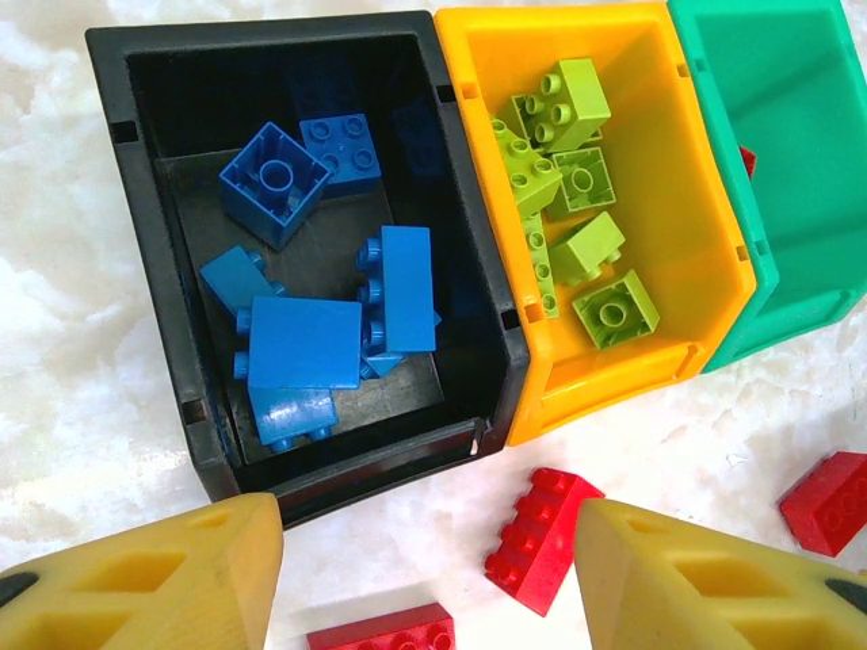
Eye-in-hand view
Tell me whether the jaws would still fall short of the black container near column 187, row 91 once pushed 0.06 meters along their axis. True or false?
True
I'm trying to aim at the blue brick near column 272, row 183 — tell me the sideways and up/down shift. (in meters) Just the number. Positive means left and down.
[+0.064, -0.030]
What translation, sideways and vertical only, points the jaws at the black container near column 187, row 91, in meters? Just the number. Count left and down as positive.
[+0.089, -0.065]
Is the orange-yellow container near column 684, row 247 further left than the gripper is? True or false?
False
remaining TCP advance to the blue brick near column 272, row 183, in meters? Just the number.
0.153
What's the remaining forward stroke to the orange-yellow container near column 684, row 247, in meters? Just the number.
0.182
